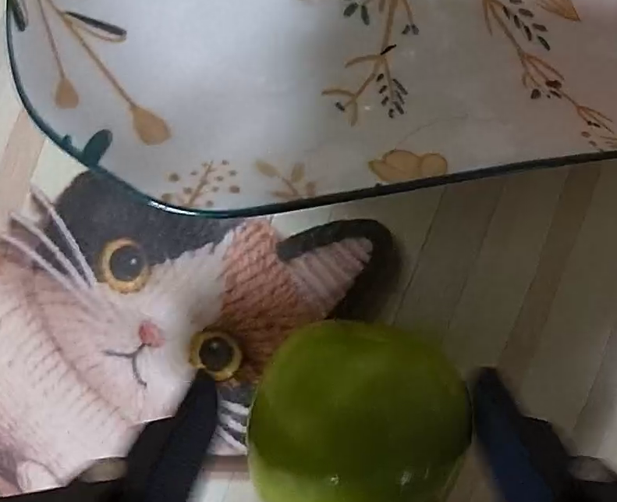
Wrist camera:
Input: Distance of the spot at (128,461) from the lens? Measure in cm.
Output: Depth: 8 centimetres.
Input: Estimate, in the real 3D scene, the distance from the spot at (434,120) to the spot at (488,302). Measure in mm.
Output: Roughly 59 millimetres in a straight line.
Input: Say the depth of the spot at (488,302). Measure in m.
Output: That's 0.14 metres.
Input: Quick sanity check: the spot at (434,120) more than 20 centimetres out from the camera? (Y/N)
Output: N
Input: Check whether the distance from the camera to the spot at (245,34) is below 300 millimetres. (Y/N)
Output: Y
